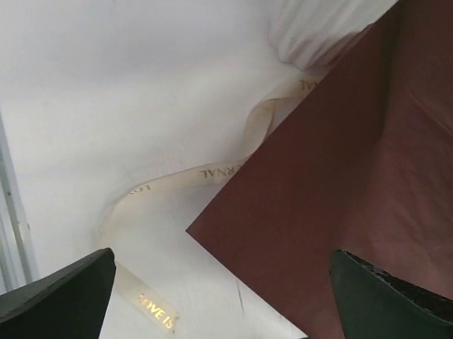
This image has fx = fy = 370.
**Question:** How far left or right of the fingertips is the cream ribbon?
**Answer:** left: 9.8 cm

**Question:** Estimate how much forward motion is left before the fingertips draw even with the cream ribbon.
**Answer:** 10.6 cm

